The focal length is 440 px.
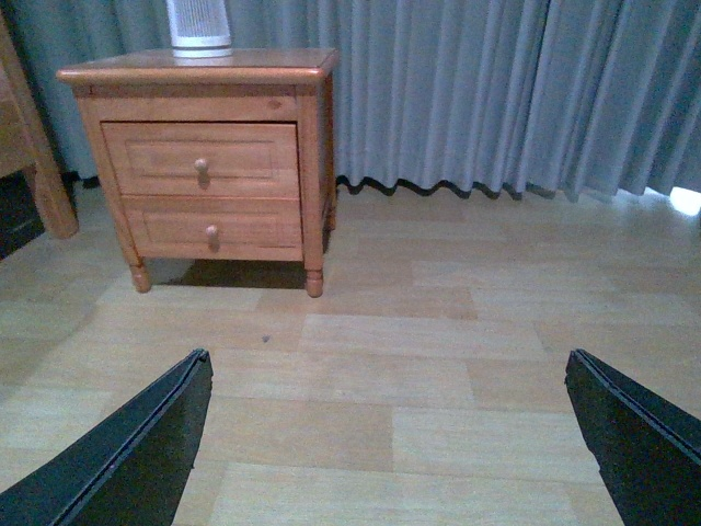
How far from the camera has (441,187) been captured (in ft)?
5.304

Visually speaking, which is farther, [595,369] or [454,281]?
[454,281]

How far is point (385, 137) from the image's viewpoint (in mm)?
1298

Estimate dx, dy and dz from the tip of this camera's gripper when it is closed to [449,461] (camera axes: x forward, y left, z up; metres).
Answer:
(0.567, -0.144, -0.275)

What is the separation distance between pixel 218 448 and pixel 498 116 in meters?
1.100

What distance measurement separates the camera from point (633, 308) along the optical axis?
100.2 centimetres

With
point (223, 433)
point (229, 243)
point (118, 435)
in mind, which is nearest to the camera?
point (118, 435)

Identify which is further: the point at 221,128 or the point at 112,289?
the point at 112,289

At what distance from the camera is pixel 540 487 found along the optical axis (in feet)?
2.070

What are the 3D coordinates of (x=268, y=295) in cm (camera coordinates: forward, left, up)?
(105.2, 19.7, -6.5)

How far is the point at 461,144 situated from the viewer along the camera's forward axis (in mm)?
1284

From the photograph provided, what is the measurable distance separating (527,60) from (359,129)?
0.483 metres

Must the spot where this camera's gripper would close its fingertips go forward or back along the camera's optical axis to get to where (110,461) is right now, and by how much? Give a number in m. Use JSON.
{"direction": "back", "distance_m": 0.034}

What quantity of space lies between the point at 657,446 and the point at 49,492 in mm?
97

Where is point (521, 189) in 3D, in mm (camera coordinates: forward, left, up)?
(1339, -527, 244)

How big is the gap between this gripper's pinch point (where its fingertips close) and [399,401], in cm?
71.2

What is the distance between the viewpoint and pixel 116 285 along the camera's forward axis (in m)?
1.090

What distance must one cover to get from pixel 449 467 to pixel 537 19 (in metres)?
1.081

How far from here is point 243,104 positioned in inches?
30.94

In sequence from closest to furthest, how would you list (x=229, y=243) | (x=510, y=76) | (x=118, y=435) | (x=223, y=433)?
1. (x=118, y=435)
2. (x=223, y=433)
3. (x=229, y=243)
4. (x=510, y=76)

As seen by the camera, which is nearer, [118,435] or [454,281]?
[118,435]

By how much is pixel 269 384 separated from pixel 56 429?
1.163 ft

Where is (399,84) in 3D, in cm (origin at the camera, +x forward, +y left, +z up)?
(120.4, -13.4, 50.8)

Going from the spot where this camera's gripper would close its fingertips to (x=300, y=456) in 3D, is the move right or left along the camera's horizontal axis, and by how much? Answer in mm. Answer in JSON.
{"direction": "left", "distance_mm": 86}

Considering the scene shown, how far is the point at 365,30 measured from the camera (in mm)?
1137

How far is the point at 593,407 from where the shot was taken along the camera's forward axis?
91mm

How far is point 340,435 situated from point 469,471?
207mm
